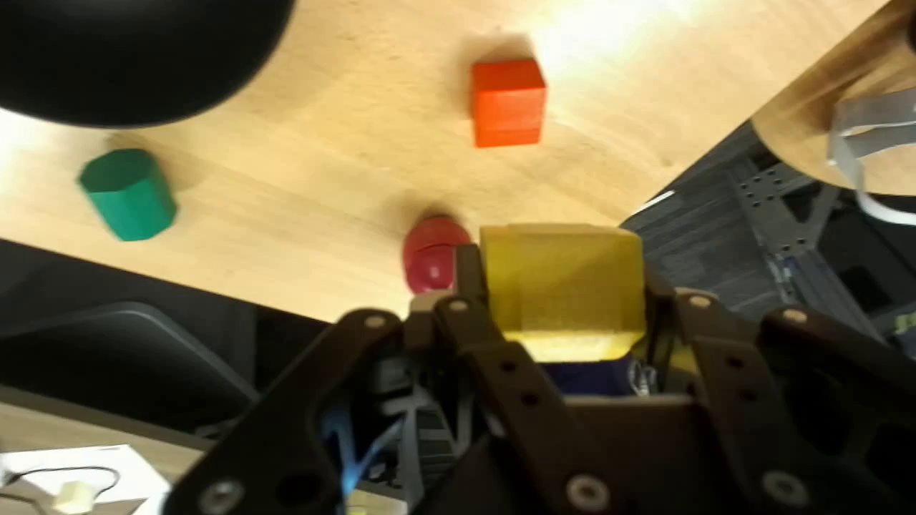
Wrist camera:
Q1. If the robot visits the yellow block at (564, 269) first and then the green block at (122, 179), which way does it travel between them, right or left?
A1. left

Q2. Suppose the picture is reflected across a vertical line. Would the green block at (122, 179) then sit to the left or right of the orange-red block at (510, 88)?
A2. right

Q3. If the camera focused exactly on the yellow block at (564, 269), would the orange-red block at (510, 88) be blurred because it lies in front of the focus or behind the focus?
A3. behind the focus

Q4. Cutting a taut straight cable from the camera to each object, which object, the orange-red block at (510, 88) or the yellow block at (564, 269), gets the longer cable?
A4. the orange-red block

